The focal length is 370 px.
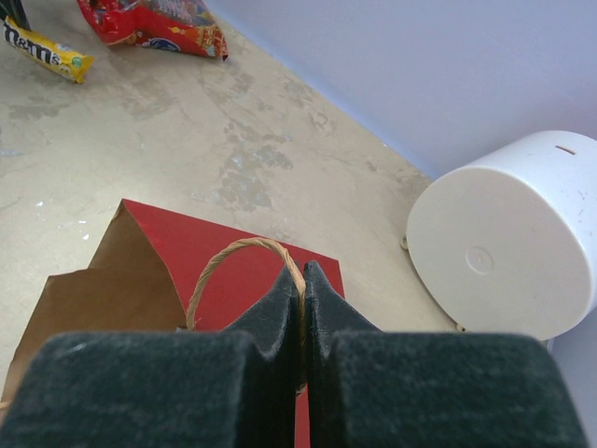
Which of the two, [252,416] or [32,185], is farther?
[32,185]

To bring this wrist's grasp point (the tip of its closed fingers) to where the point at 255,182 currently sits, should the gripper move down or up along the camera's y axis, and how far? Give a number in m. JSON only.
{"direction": "up", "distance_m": 0.087}

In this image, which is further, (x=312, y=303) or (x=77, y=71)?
(x=77, y=71)

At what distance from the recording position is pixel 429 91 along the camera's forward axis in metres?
0.598

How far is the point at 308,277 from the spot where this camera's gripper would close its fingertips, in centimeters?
2.9

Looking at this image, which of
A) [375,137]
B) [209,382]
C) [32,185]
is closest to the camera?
[209,382]

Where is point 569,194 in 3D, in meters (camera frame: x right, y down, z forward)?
(0.271, -0.035, 0.370)

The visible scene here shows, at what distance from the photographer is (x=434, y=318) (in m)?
0.548

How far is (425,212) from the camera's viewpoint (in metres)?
0.495

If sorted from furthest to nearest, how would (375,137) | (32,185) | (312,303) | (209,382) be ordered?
(375,137), (32,185), (312,303), (209,382)

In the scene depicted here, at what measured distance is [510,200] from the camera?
38.7 centimetres

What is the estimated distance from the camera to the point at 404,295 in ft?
1.806

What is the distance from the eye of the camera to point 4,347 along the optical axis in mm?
374

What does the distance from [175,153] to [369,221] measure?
1.039 ft

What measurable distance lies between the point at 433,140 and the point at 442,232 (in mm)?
233

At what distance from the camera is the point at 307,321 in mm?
86

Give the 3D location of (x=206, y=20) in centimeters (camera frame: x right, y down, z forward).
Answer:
(-16.4, -34.9, 60.6)

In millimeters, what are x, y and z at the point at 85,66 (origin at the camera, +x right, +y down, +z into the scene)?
(-314, -232, 517)

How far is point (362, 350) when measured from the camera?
0.109ft

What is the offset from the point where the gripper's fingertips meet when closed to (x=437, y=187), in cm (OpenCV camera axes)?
(16.9, -6.9, 31.4)

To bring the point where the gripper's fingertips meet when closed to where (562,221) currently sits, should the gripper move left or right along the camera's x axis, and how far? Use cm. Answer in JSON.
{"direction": "right", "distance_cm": 25.1}

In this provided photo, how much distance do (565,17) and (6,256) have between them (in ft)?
2.390

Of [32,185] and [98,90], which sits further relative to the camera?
[98,90]

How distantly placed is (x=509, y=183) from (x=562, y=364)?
396 mm

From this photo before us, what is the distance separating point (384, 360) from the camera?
1.29 inches

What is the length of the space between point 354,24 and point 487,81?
0.758ft

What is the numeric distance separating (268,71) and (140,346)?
71.5 cm
